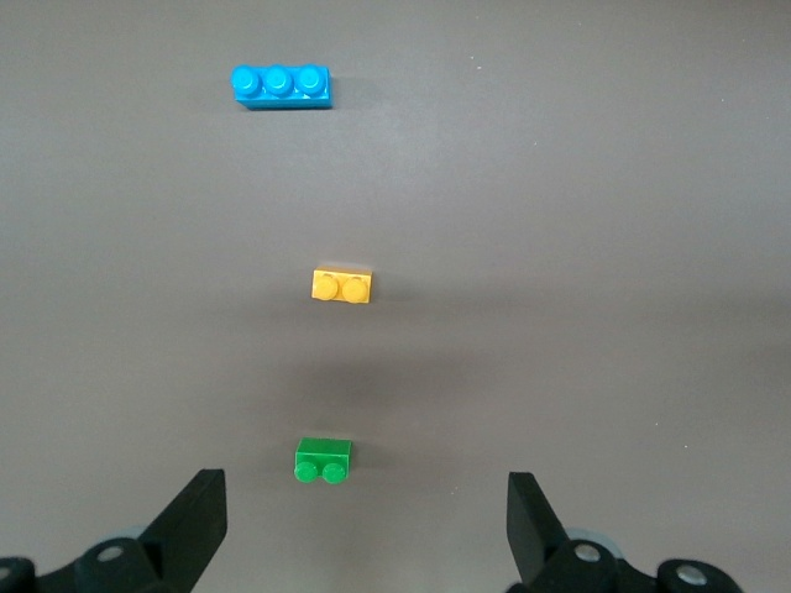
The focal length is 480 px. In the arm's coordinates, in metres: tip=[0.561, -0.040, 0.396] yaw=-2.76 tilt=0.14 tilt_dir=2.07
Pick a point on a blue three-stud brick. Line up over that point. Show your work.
Blue three-stud brick: pixel (262, 87)
Spot straight below the gripper: (384, 276)
Gap right in the picture: about -0.115 m
Gap up in the picture: about 0.201 m
Picture right, in the arm's axes = (cos(yaw), sin(yaw)) = (cos(-2.76), sin(-2.76)) = (-0.928, -0.372)
Picture up, in the arm's axes = (-sin(yaw), cos(yaw)) = (0.372, -0.928)
Move = gap right * picture right + gap up * picture up = -0.115 * (-0.928, -0.372) + 0.201 * (0.372, -0.928) = (0.181, -0.144) m
Goal = tip + move = (0.561, -0.040) + (0.181, -0.144) = (0.742, -0.184) m
Length of the move = sqrt(0.181^2 + (-0.144)^2) = 0.231 m
Lined up before the move (within 0.02 m)? 0.231 >= 0.02, so no
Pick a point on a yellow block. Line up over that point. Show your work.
Yellow block: pixel (344, 284)
Spot straight below the gripper: (384, 276)
Gap right in the picture: about -0.042 m
Gap up in the picture: about 0.000 m
Picture right, in the arm's axes = (cos(yaw), sin(yaw)) = (cos(-2.76), sin(-2.76)) = (-0.928, -0.372)
Picture up, in the arm's axes = (-sin(yaw), cos(yaw)) = (0.372, -0.928)
Move = gap right * picture right + gap up * picture up = -0.042 * (-0.928, -0.372) + 0.000 * (0.372, -0.928) = (0.039, 0.016) m
Goal = tip + move = (0.561, -0.040) + (0.039, 0.016) = (0.600, -0.024) m
Length of the move = sqrt(0.039^2 + 0.016^2) = 0.042 m
Lined up before the move (within 0.02 m)? 0.042 >= 0.02, so no
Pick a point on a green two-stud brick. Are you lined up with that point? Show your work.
Green two-stud brick: pixel (325, 457)
Spot straight below the gripper: (384, 276)
Gap right in the picture: about -0.073 m
Gap up in the picture: about -0.207 m
Picture right, in the arm's axes = (cos(yaw), sin(yaw)) = (cos(-2.76), sin(-2.76)) = (-0.928, -0.372)
Picture up, in the arm's axes = (-sin(yaw), cos(yaw)) = (0.372, -0.928)
Move = gap right * picture right + gap up * picture up = -0.073 * (-0.928, -0.372) + (-0.207) * (0.372, -0.928) = (-0.009, 0.219) m
Goal = tip + move = (0.561, -0.040) + (-0.009, 0.219) = (0.552, 0.179) m
Length of the move = sqrt((-0.009)^2 + 0.219^2) = 0.219 m
Lined up (within 0.02 m)? 0.219 >= 0.02, so no
